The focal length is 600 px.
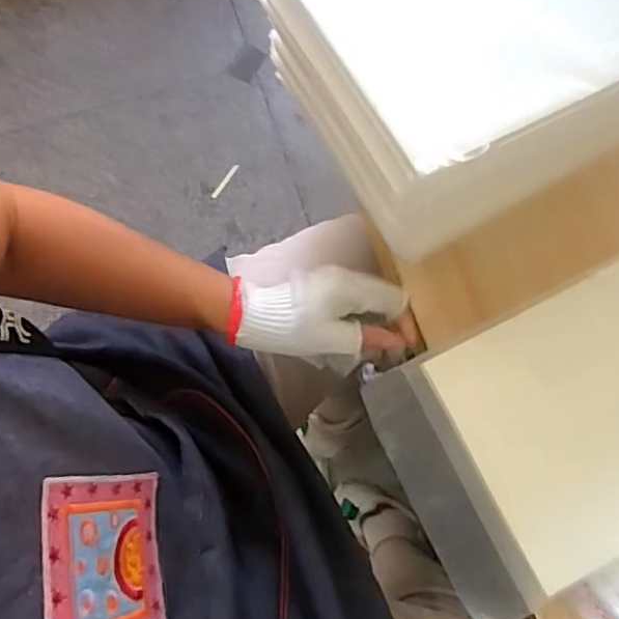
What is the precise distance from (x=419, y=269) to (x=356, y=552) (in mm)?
249

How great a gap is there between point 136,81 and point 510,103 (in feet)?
4.568

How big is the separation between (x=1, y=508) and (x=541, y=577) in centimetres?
36.8

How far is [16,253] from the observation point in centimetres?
41.6

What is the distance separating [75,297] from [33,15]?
150.9 cm

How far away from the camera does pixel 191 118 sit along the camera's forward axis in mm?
1516

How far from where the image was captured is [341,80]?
37.6cm

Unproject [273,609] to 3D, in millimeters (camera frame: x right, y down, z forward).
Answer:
(-29, 242, 503)

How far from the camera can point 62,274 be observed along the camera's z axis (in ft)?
1.425

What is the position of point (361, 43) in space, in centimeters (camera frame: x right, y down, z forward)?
(3.2, -16.6, 36.7)

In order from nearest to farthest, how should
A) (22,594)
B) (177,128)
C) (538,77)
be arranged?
(22,594) < (538,77) < (177,128)

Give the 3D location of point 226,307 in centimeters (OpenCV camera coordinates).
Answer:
(-6.3, -0.3, 45.9)

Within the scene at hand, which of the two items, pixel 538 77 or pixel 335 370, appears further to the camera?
pixel 335 370

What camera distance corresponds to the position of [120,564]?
30.0 centimetres

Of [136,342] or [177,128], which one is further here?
[177,128]

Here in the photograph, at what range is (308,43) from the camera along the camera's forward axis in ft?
1.304

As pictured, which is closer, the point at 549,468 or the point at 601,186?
the point at 549,468

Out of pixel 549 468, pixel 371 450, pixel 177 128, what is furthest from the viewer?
pixel 177 128

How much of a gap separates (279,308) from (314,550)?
21.7 centimetres

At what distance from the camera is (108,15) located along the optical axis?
1596 mm

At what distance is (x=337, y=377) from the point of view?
690 mm

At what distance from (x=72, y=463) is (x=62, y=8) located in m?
1.702

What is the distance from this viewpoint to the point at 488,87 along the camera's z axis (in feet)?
1.183
